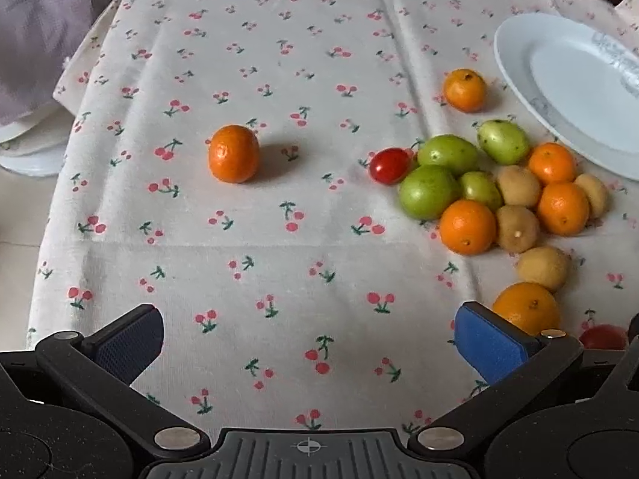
How broad is the small orange at (234, 145)?

Around 2.8cm across.

If you measured from the camera, would the tangerine at (562, 208) or the white plate be closer?

The tangerine, by the look of it.

